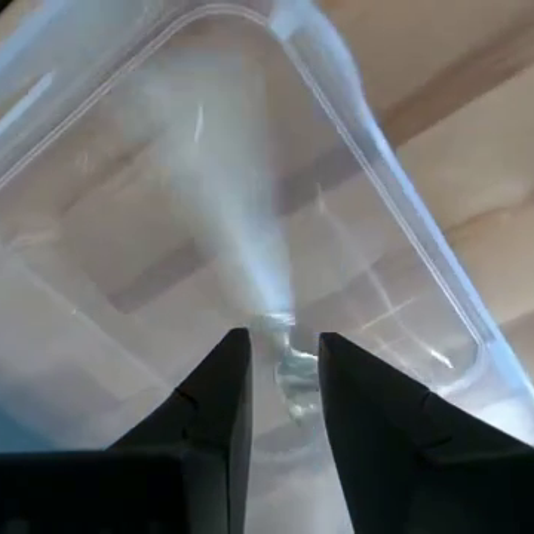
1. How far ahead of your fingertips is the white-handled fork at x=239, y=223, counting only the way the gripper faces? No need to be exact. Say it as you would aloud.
five centimetres
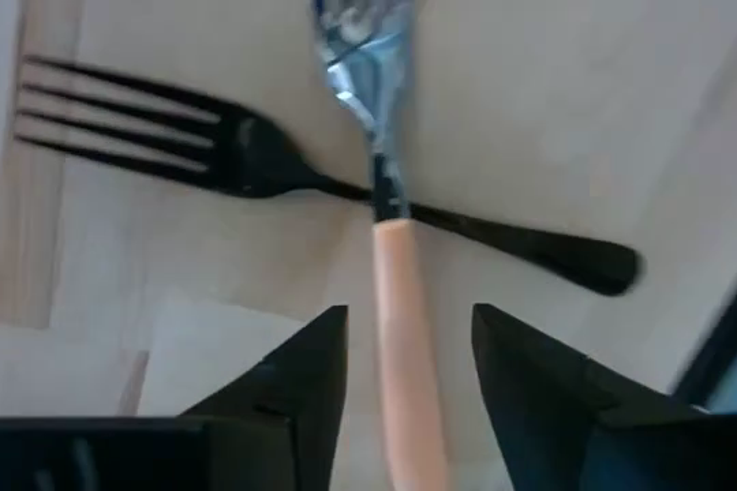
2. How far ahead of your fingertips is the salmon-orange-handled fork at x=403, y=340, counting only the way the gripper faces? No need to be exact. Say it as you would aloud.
two centimetres
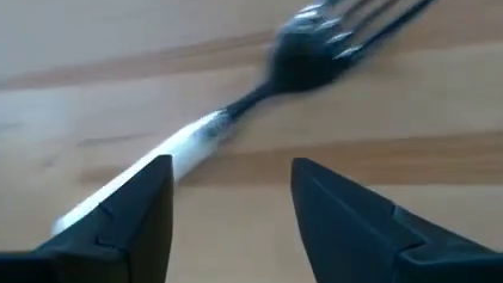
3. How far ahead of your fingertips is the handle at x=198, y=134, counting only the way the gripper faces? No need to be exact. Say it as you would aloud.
three centimetres
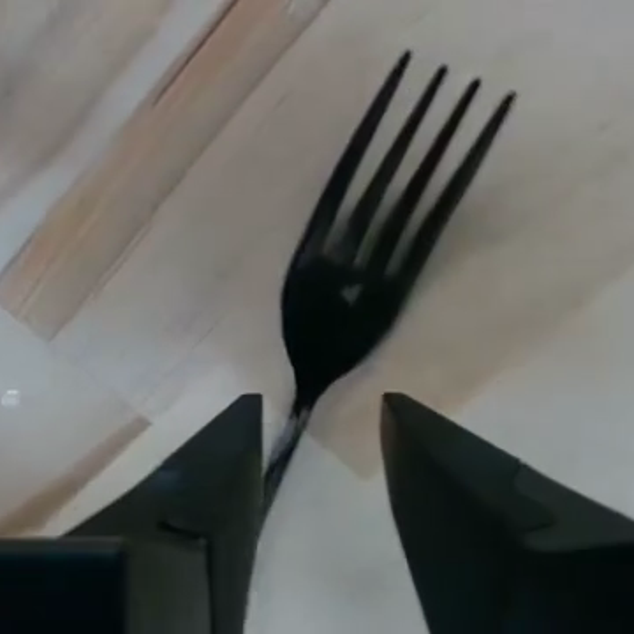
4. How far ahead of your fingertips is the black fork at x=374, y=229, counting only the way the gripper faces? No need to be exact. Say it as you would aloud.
one centimetre
